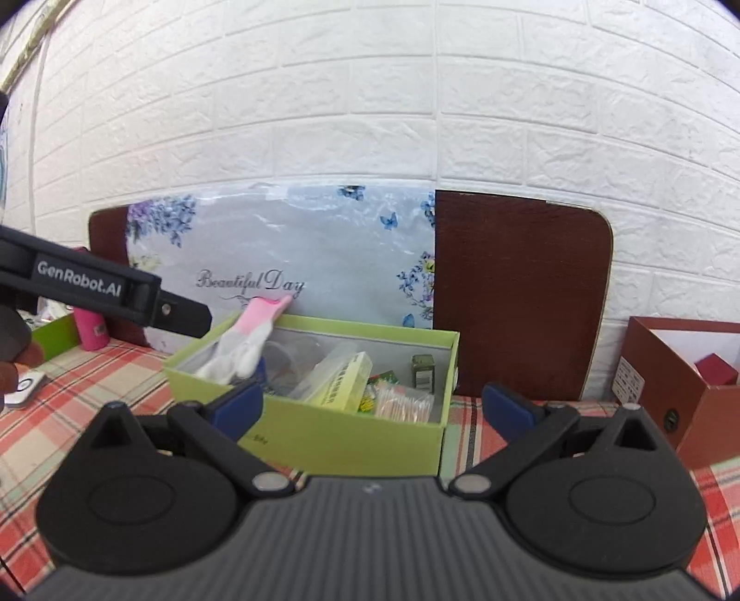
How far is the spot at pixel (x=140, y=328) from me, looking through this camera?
~52 centimeters
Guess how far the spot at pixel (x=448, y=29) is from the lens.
~31 centimeters
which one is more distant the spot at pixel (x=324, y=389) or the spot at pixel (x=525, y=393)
The spot at pixel (x=525, y=393)
